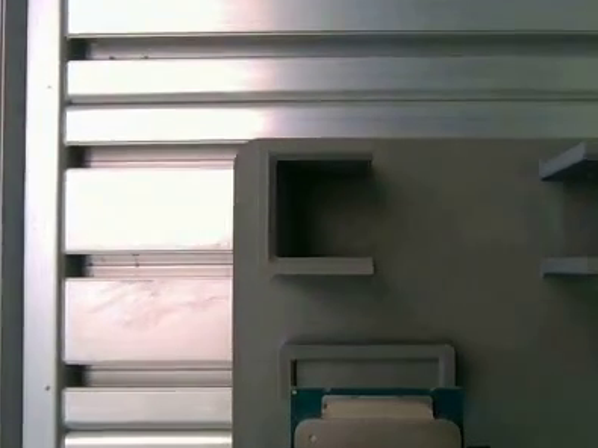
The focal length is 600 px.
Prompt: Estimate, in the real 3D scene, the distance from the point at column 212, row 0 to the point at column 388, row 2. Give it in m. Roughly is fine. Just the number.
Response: 0.06

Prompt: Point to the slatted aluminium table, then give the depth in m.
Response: column 468, row 2, 0.22 metres

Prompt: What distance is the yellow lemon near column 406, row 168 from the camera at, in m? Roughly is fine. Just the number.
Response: not in frame

